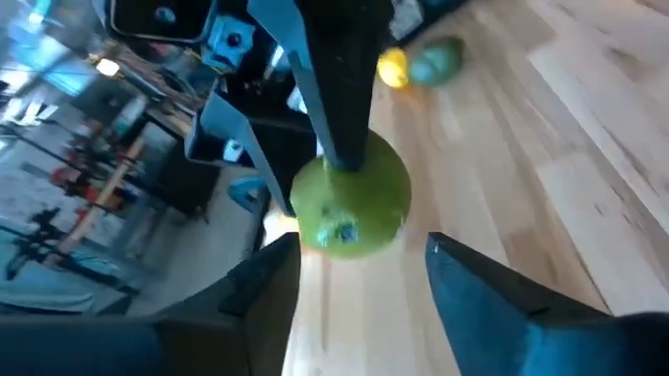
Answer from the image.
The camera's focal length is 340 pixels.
If an editor dragged the two together until they overlapped, respecting occlusion by depth, which of the lemon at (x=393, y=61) or the dull green fruit at (x=349, y=204) would get covered?
Answer: The lemon.
Does the lemon fall short of being as close to the camera as the dull green fruit at (x=349, y=204)?
Answer: Yes.
Suppose the wrist-camera picture is spun 180 degrees. Of the dull green fruit at (x=349, y=204) or the lemon, which ends up closer to the image's bottom?
Answer: The lemon.
